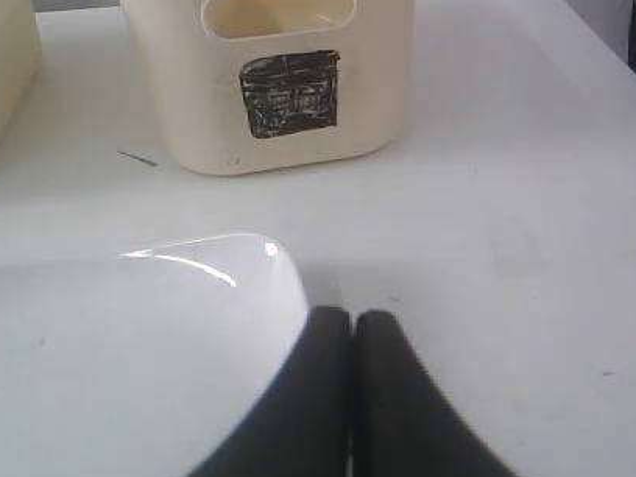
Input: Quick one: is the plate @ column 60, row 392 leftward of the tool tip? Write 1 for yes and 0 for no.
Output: 1
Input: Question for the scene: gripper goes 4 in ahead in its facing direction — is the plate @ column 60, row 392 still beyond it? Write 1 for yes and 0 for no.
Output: 1
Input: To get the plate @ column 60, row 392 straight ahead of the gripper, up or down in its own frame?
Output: down
